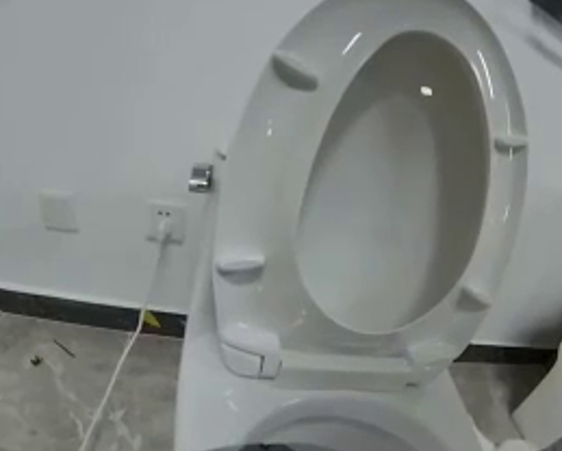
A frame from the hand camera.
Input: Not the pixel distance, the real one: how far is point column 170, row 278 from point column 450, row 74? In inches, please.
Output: 26.5in.
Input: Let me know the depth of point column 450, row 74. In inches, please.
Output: 12.6in.
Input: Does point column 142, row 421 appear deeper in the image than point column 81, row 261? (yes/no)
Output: No.
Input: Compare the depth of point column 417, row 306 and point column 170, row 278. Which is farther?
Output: Point column 170, row 278.
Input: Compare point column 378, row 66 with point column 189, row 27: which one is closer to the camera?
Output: Point column 378, row 66.
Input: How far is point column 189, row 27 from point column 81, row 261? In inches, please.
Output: 22.3in.
